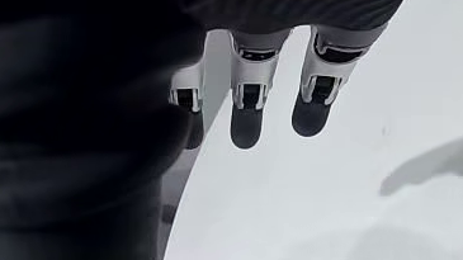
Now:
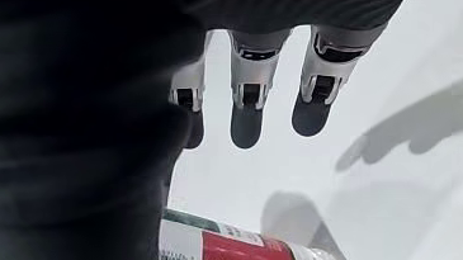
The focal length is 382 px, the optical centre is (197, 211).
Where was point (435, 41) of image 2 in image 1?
[336, 207]
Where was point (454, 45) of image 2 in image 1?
[343, 215]
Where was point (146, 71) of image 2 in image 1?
on the gripper
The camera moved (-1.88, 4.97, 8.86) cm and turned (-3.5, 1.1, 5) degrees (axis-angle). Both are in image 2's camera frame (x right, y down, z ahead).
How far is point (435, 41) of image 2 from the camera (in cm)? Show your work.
In image 1: (336, 207)
Lens distortion: small
Corrected for the turn = (336, 207) rotated by (3.5, -1.1, -5) degrees = (326, 172)
Disparity in y = 172 - 41 = 131 px
Pixels from centre = 172 - 211 = -39 px
Depth = (focal length * move down - pixels from centre * move ahead) / disparity = (382 * 4.97 - (-39) * 8.86) / 131 = (1898.54 - (-345.54)) / 131 = 2244.08 / 131 = 17.1 cm
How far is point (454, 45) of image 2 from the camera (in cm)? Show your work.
In image 1: (343, 215)
Lens distortion: small
Corrected for the turn = (343, 215) rotated by (3.5, -1.1, -5) degrees = (334, 179)
Disparity in y = 179 - 45 = 134 px
Pixels from centre = 179 - 211 = -32 px
Depth = (focal length * move down - pixels from centre * move ahead) / disparity = (382 * 4.97 - (-32) * 8.86) / 134 = (1898.54 - (-283.52)) / 134 = 2182.06 / 134 = 16.3 cm
